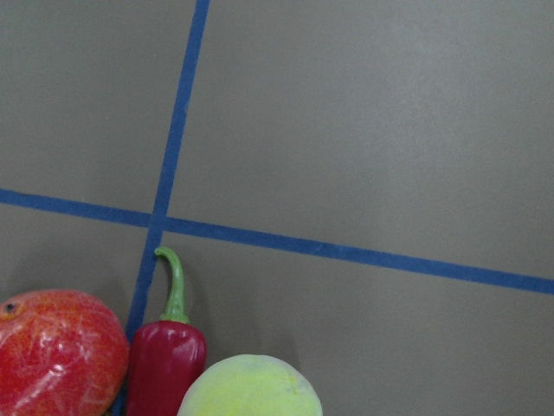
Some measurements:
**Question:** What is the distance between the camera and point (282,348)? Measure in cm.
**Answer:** 25.6 cm

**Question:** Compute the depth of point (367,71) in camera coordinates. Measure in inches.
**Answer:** 11.4 in

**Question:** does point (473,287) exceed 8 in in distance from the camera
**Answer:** yes

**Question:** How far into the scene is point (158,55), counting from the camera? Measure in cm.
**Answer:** 29.1 cm

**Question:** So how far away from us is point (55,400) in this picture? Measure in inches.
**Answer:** 7.4 in

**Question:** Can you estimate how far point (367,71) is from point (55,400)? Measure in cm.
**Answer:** 27.4 cm

